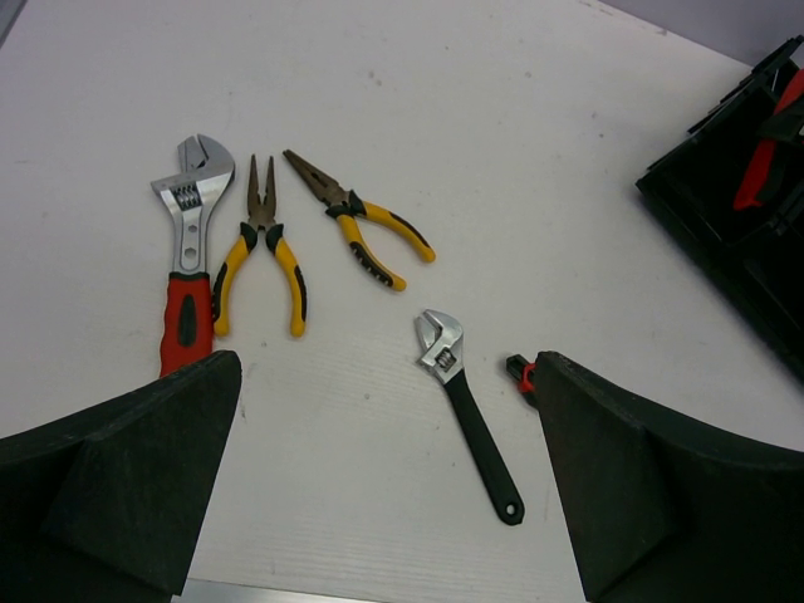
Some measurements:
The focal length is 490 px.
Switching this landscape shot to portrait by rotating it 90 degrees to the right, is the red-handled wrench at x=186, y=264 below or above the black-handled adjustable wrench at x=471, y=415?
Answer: above
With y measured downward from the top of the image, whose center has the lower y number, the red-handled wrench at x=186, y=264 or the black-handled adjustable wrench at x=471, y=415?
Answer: the red-handled wrench
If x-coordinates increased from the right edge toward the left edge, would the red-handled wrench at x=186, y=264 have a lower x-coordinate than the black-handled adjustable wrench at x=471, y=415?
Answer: no
